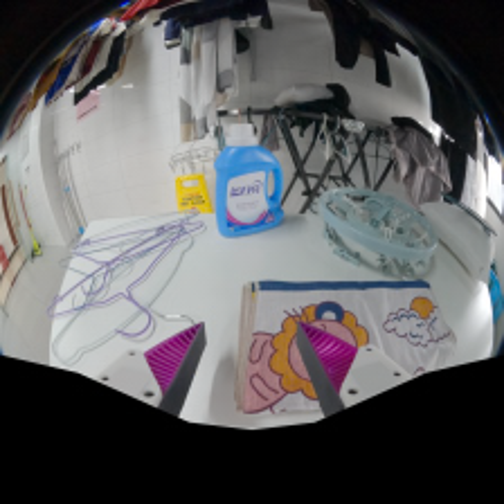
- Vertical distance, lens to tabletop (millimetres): 223
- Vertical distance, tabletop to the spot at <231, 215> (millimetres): 50
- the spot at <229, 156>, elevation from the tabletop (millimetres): 167
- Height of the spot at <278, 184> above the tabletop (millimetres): 93
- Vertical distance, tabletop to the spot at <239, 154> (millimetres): 170
